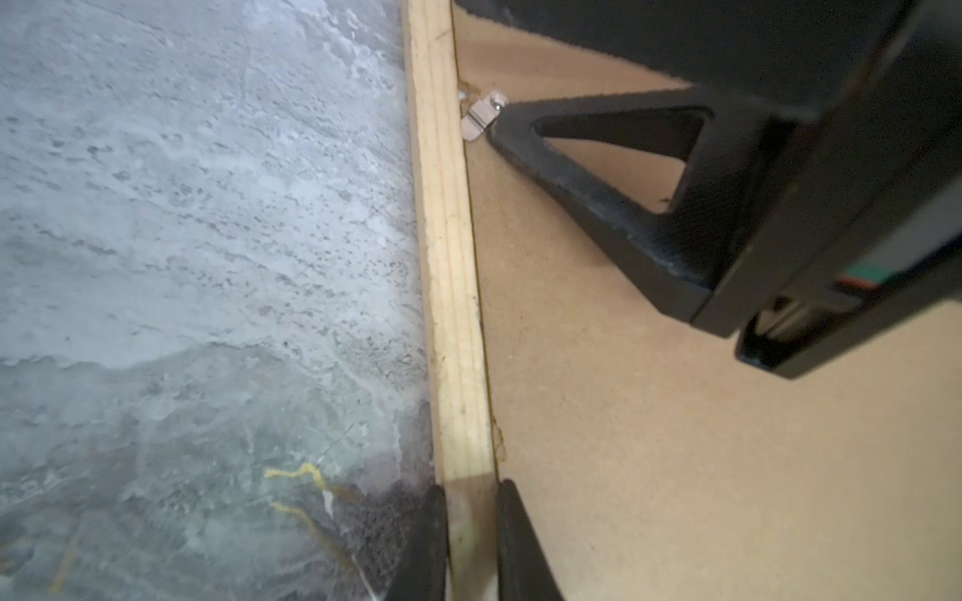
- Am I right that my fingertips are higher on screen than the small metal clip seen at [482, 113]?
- No.
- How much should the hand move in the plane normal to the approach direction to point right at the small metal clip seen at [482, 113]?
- 0.6cm to the right, 9.2cm up.
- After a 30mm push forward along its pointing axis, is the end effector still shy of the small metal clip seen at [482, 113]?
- Yes.
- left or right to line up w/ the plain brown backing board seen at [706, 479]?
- Right.
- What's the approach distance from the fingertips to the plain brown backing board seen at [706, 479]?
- 1.7cm.
